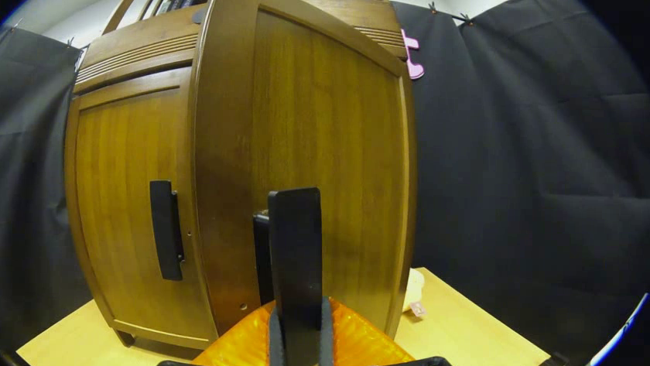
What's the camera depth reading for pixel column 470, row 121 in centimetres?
33.5 cm
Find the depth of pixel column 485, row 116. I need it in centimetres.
34.0 cm
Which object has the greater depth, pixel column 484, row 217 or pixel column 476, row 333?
pixel column 484, row 217
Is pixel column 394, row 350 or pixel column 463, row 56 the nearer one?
pixel column 394, row 350
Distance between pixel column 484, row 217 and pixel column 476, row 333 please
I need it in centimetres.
24.3 cm
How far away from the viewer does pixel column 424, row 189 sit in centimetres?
32.8 cm
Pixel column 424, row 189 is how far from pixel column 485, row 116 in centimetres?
19.3 cm
